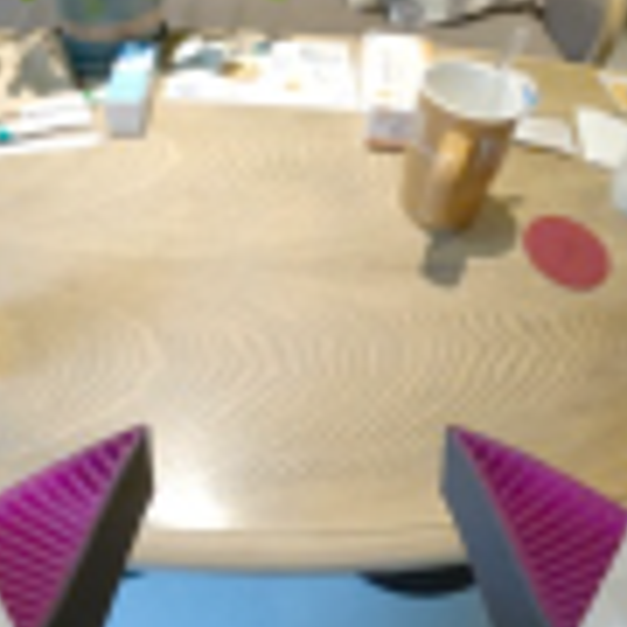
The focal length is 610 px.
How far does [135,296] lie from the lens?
17.84 inches

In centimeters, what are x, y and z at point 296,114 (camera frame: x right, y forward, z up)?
(-1.8, 61.4, 20.7)

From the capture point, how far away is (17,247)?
466mm

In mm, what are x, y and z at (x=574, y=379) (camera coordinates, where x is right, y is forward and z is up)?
(202, 443, -58)

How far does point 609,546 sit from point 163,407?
340 mm

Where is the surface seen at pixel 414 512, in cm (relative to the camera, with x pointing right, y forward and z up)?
(6.4, 37.2, -12.9)

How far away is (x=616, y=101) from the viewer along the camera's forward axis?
2.355 feet

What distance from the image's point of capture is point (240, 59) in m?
0.671

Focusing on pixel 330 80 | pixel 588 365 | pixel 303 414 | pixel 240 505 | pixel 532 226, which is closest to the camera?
pixel 240 505

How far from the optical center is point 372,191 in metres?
0.551

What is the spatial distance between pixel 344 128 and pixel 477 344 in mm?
277

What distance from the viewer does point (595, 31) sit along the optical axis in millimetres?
1138

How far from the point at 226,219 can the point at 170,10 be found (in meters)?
0.895

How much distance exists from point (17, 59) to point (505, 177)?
55.0cm

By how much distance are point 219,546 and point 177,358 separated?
13.9cm

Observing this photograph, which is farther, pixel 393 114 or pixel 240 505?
pixel 393 114

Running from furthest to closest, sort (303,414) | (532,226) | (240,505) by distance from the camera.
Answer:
(532,226), (303,414), (240,505)

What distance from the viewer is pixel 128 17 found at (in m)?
0.584

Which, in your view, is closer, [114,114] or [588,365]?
[588,365]

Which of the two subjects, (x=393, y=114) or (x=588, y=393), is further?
(x=393, y=114)

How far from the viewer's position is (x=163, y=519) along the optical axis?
35.2 centimetres

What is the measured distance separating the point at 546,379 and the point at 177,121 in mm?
426

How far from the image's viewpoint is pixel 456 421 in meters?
0.416
